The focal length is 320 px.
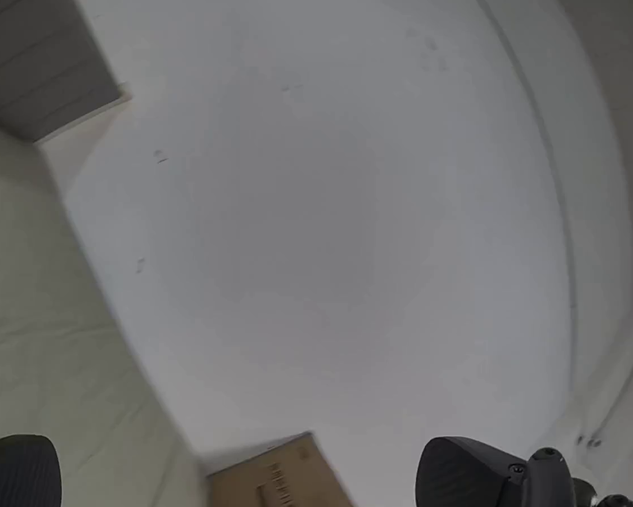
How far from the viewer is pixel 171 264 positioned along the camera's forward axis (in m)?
1.03

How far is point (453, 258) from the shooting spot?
4.668 ft

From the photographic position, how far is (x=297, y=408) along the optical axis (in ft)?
3.84

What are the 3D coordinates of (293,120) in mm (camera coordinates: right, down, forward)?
(-71, -517, 1192)

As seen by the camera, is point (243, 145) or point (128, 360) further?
point (243, 145)

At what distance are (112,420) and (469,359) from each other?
154.0 centimetres

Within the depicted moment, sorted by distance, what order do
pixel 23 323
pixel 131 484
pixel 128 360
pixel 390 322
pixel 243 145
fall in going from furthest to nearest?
pixel 390 322 > pixel 243 145 > pixel 128 360 > pixel 131 484 > pixel 23 323

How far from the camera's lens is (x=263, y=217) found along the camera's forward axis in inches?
44.95

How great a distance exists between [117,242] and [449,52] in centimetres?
191.2

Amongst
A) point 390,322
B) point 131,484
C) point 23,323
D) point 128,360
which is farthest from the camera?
point 390,322

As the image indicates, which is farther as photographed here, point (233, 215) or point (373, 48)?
point (373, 48)

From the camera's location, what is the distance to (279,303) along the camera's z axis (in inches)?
45.34

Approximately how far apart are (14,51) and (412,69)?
157.7 cm

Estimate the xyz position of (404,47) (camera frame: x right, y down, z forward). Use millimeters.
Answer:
(496, -1033, 1409)

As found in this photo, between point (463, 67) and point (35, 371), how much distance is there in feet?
7.17

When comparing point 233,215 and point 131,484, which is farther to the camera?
point 233,215

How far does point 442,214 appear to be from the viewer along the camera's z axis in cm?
141.1

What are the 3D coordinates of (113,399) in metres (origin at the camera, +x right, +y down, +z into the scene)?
(-0.523, 0.386, 0.665)

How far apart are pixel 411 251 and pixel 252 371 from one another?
811 millimetres

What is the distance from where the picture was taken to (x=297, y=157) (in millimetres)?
1192

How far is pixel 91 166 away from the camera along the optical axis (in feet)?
3.06

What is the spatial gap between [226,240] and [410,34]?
4.736 feet

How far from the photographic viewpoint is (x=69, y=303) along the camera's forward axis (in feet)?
2.02
